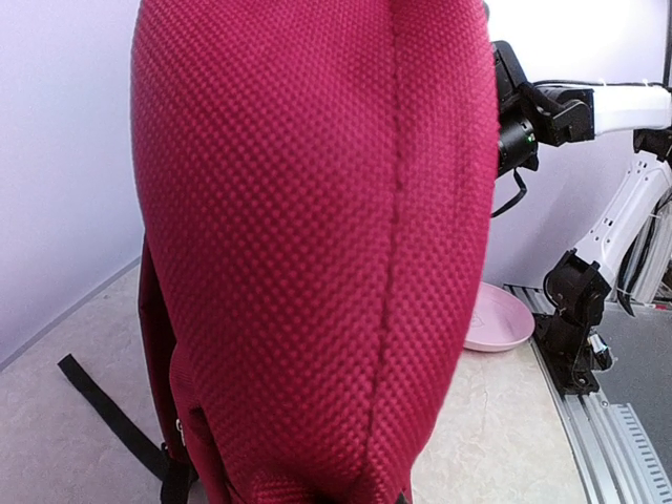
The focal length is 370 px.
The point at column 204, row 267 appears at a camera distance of 51 mm.
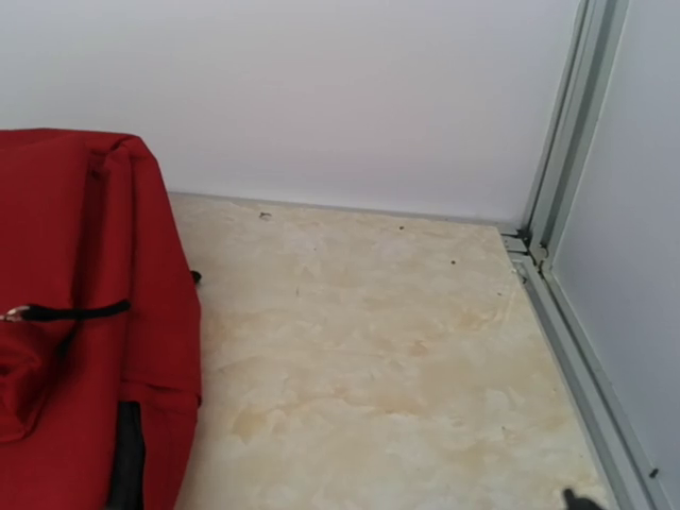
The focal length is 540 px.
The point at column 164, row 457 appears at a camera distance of 207 mm.
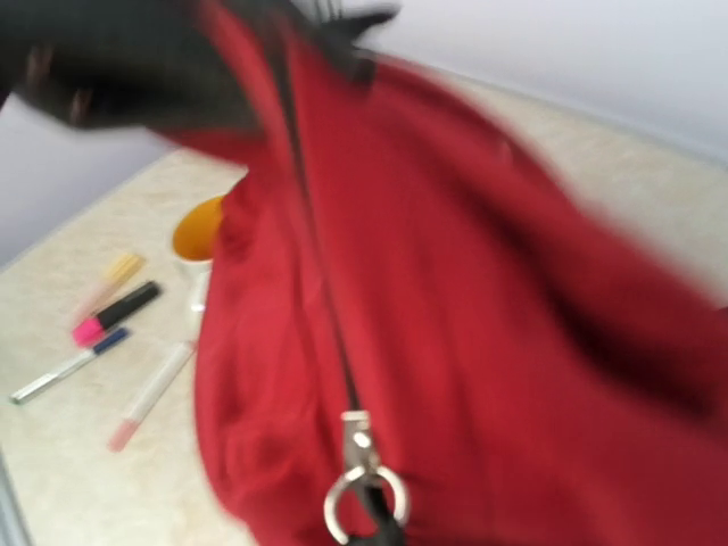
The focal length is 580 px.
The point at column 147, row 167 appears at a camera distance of 853 mm.
